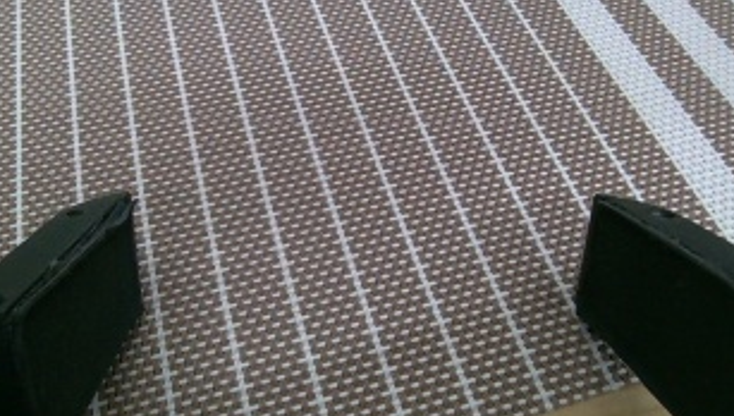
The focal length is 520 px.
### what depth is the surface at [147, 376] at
The distance between the lens and the surface at [147, 376] is 9.2cm.

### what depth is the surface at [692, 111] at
The distance between the lens and the surface at [692, 111] is 13.1cm.

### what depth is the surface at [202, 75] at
The distance between the lens and the surface at [202, 75] is 12.3cm.

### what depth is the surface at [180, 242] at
The distance between the lens and the surface at [180, 242] is 10.4cm.

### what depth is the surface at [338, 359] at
The distance between the lens and the surface at [338, 359] is 9.7cm.

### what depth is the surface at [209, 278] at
The distance between the lens and the surface at [209, 278] is 10.1cm.

